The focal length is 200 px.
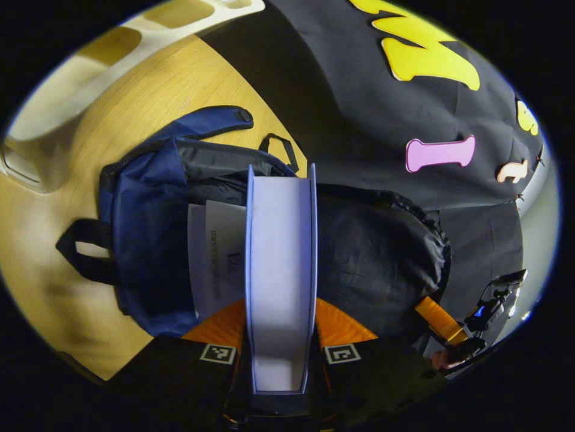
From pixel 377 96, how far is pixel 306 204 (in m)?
0.430

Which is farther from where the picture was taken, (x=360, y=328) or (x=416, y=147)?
(x=416, y=147)

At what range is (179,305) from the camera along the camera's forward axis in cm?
16.8

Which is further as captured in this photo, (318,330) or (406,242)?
(406,242)

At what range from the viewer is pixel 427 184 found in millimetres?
582

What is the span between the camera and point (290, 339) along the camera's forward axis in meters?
0.092

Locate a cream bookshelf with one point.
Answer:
(98,77)

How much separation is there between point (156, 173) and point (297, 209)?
14.7 cm

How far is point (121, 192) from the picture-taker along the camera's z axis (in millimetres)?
122

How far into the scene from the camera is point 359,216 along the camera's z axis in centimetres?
18.5

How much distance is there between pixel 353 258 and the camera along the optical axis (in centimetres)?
17.7

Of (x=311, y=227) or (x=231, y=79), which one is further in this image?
(x=231, y=79)

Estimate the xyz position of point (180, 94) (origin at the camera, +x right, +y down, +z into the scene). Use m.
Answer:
(-0.160, -0.211, 0.196)

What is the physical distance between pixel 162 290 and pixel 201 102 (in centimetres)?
31.5

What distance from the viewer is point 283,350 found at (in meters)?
0.090

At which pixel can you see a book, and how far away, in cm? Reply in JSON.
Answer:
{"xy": [280, 264], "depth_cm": 10.0}

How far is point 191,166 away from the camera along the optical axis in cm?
18.5

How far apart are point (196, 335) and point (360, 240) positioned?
0.553 feet

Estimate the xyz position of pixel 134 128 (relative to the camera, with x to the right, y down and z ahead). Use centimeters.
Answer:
(-18.0, -11.9, 14.5)

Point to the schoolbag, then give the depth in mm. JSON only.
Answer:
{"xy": [153, 240], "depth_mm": 152}

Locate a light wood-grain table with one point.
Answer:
(50,288)
